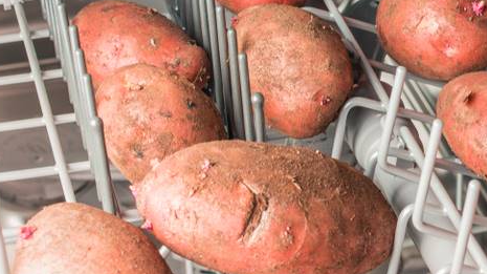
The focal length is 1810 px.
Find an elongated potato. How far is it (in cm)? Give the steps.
Position in the image: (268, 211)
Opposite edges: (134, 190), (394, 234)
Apparent size = sqrt((394 - 134)**2 + (234 - 190)**2) = 264 px
True size ~ 12.0 cm
Distance from the camera = focal length * true size / apparent size = 1810 * 12.0 / 264 = 82.3 cm
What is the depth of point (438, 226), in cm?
87.4
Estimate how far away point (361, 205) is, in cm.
85.4
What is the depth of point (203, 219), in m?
0.813
